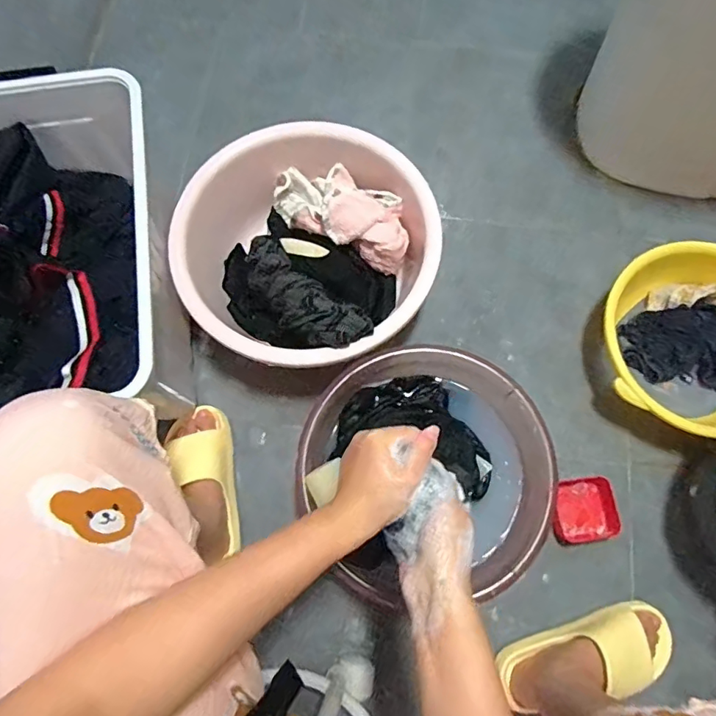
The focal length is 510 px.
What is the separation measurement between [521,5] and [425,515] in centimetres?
104.1

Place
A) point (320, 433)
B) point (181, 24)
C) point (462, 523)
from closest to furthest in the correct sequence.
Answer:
point (462, 523)
point (320, 433)
point (181, 24)

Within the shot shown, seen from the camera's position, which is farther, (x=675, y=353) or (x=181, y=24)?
(x=181, y=24)

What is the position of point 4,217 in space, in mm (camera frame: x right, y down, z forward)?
(-487, -195, 723)

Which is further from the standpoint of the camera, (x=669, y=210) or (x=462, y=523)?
(x=669, y=210)

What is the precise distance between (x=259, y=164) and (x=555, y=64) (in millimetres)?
586

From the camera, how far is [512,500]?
0.696 metres

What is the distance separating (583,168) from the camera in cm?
88.0

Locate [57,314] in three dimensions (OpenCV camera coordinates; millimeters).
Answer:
(-452, -66, 789)

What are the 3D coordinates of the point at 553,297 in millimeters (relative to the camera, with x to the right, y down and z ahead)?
(327, -101, 838)

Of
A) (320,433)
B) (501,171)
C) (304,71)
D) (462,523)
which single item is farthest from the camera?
(304,71)

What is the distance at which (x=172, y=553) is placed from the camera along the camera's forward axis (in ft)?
1.342

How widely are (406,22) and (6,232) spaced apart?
830 mm

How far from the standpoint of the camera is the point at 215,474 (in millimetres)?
731

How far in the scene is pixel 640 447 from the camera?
76.8 centimetres

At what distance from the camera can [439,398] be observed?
2.435 feet

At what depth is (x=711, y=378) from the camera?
77.7 cm

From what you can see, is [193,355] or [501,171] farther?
[501,171]

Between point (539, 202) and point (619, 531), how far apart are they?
54.8cm

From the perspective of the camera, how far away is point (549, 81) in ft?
3.026

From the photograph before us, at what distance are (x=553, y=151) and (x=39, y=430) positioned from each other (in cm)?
88.9

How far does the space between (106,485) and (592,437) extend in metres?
0.682

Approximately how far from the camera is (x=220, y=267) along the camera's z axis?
32.94 inches
